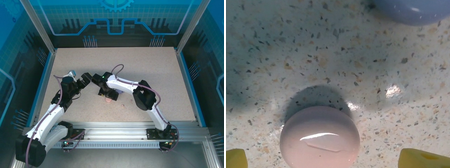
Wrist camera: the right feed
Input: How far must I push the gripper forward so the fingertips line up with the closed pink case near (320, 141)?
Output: 1.2 cm.
